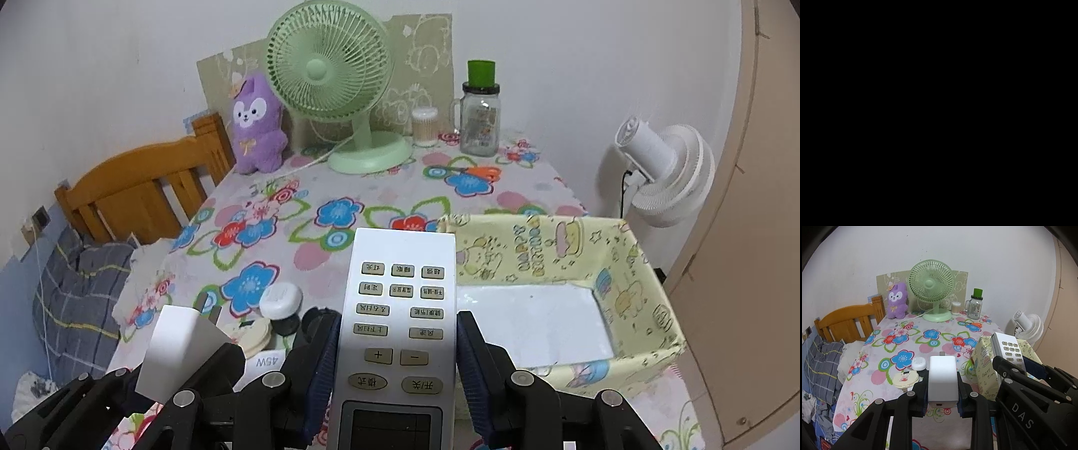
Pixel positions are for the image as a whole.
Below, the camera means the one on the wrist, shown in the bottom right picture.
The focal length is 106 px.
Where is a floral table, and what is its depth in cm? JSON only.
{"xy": [905, 336], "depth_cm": 44.6}
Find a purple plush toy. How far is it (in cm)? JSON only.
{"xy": [898, 302], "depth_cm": 53.5}
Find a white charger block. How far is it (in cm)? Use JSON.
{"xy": [942, 381], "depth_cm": 8.6}
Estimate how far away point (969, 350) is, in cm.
39.0
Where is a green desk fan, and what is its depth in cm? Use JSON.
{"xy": [932, 290], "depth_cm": 41.6}
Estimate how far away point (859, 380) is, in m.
0.256
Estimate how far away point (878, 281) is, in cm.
50.5
